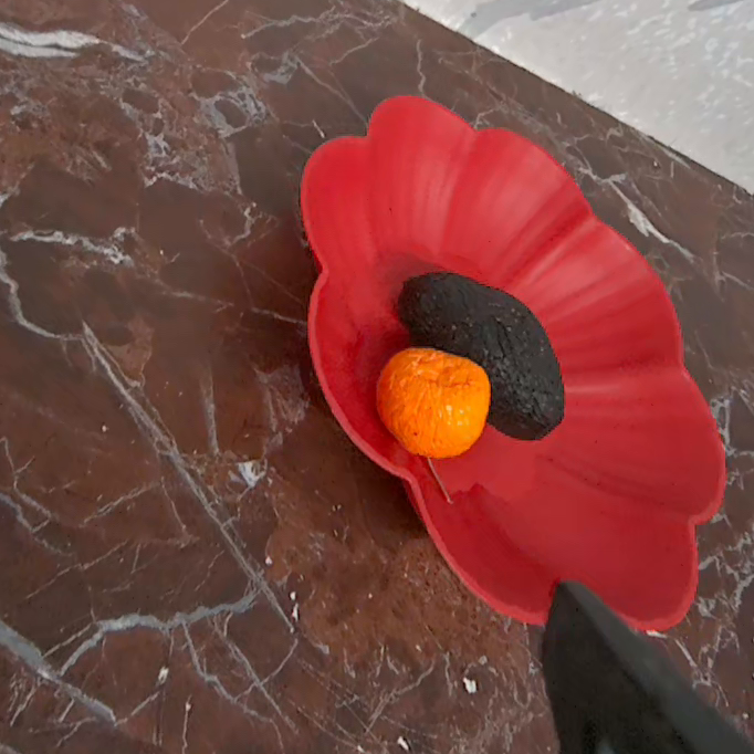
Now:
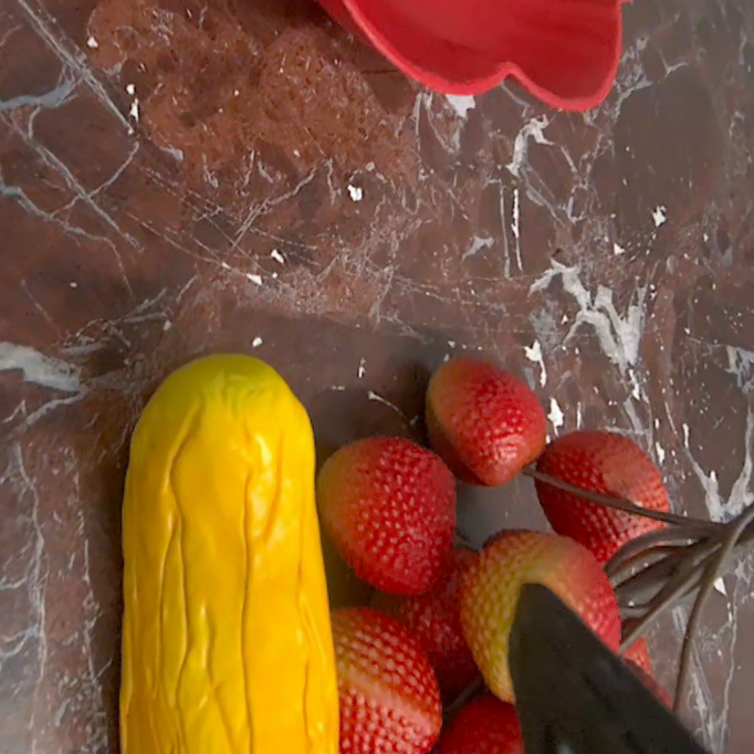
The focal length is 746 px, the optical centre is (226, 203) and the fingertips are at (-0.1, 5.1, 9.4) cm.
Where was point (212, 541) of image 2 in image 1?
out of view
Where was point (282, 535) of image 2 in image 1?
out of view
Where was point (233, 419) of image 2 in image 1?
out of view
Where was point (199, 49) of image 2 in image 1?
[342, 560]
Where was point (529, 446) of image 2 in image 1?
out of view
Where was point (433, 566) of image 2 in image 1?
out of view
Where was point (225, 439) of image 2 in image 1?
out of view
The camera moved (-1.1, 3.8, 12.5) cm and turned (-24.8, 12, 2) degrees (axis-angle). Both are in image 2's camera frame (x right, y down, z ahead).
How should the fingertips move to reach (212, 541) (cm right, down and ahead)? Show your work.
In image 1: out of view, so can't triangulate
Depth ≈ 16.1 cm
Right of the camera ≈ -0.3 cm
Down from the camera ≈ 6.8 cm
From the fingertips = (right, down, depth) - fingertips = (-0.3, 6.8, 16.1) - (-0.1, 5.1, 9.4) = (-0.2, 1.7, 6.7) cm
If I closed now, would that point be between the fingertips? no
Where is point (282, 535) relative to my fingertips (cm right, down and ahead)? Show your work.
In image 1: out of view, so can't triangulate
Depth ≈ 16.4 cm
Right of the camera ≈ 1.2 cm
Down from the camera ≈ 6.8 cm
From the fingertips = (right, down, depth) - fingertips = (1.2, 6.8, 16.4) - (-0.1, 5.1, 9.4) = (1.3, 1.7, 7.0) cm
If I closed now, would that point be between the fingertips? no
